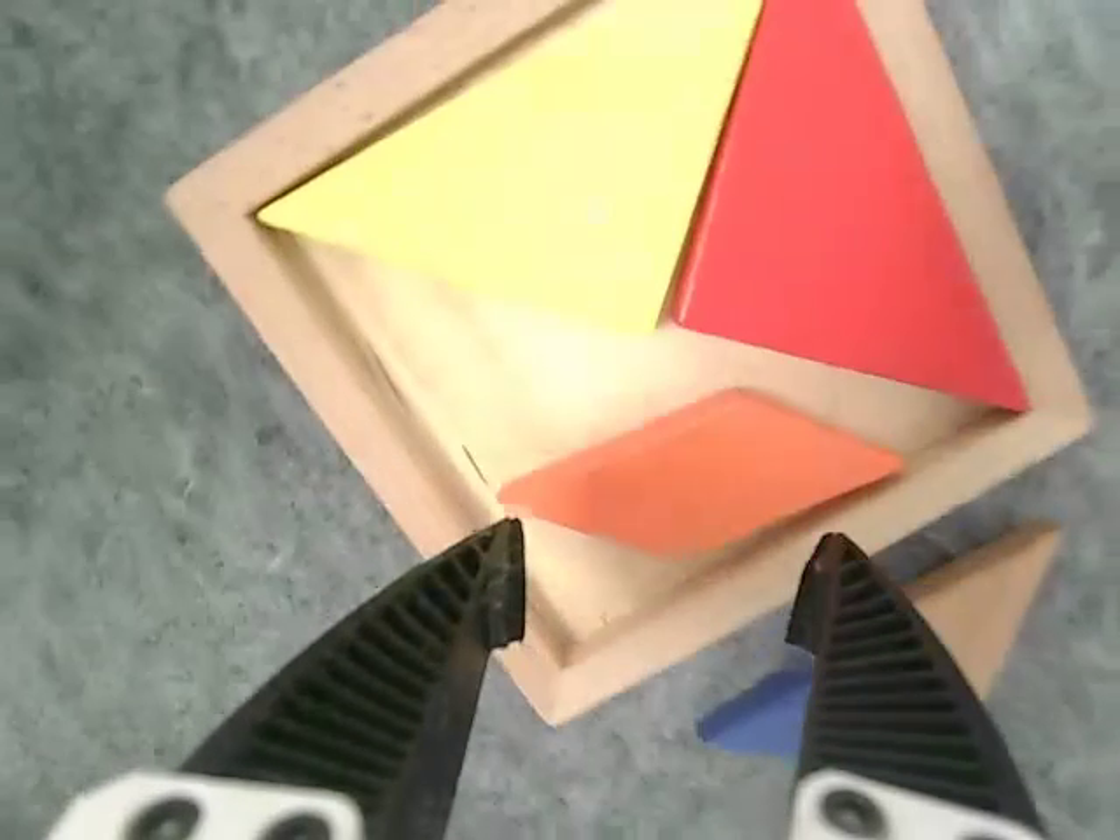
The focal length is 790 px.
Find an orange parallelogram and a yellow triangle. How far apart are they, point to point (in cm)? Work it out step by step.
Orange parallelogram: at (700, 469), depth ≈ 14.7 cm
Yellow triangle: at (543, 168), depth ≈ 13.1 cm
Gap across the image ≈ 5.9 cm
Depth gap = 14.7 − 13.1 = 1.6 cm
Straight-line distance = √(gap across the image² + depth gap²) = √(5.9² + 1.6²) = 6.1 cm
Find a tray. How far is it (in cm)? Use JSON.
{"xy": [219, 207], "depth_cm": 12.9}
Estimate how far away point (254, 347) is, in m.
0.145
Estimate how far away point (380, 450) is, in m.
0.142
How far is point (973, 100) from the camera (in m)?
0.139
